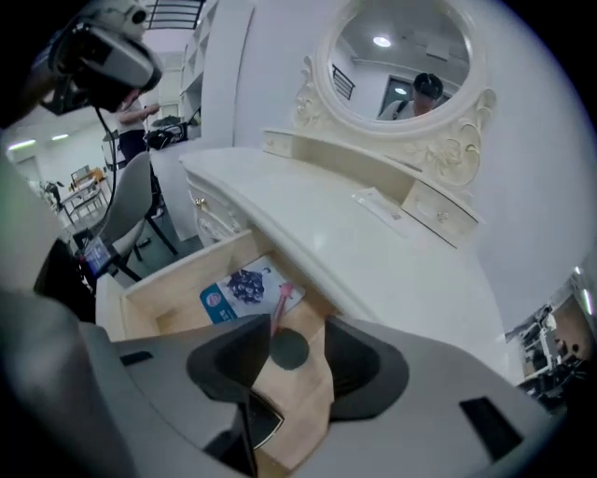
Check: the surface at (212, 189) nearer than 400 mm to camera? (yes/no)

yes

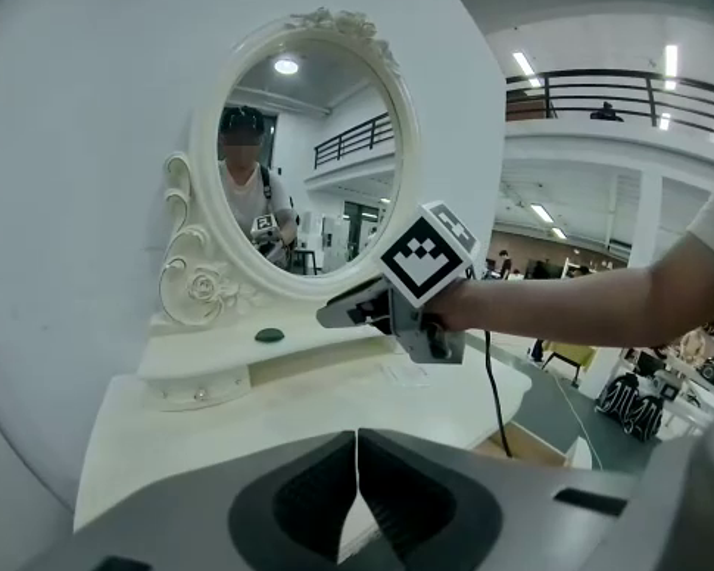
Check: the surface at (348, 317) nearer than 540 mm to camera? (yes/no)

yes

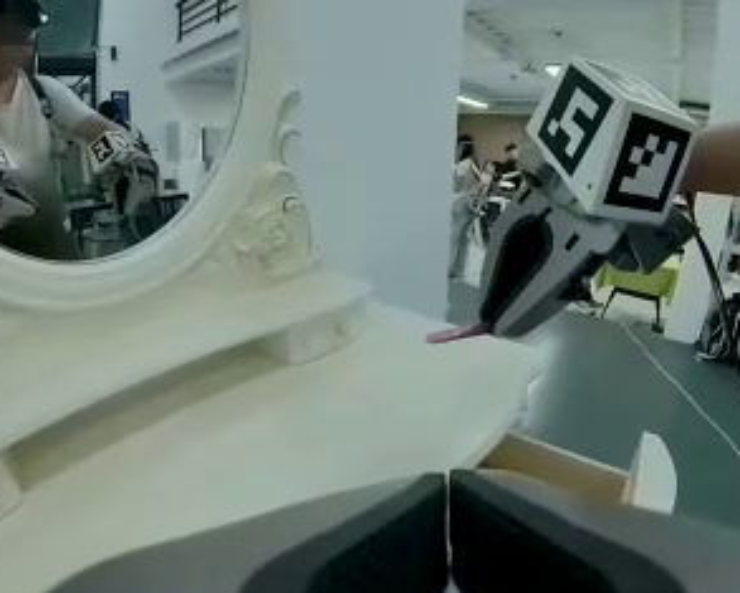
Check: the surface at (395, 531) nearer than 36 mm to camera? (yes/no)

no

